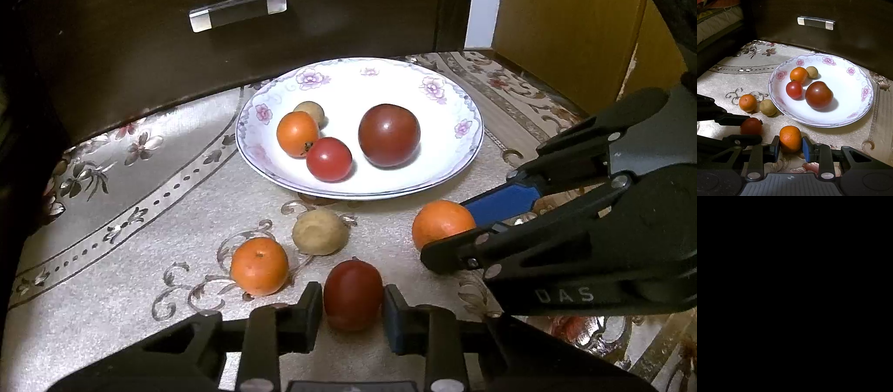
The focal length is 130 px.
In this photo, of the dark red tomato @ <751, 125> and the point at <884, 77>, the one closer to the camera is the dark red tomato @ <751, 125>.
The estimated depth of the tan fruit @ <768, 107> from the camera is 185 mm.
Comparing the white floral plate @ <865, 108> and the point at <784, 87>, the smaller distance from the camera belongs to the white floral plate @ <865, 108>.
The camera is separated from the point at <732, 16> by 320 mm.
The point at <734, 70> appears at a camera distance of 293 mm.
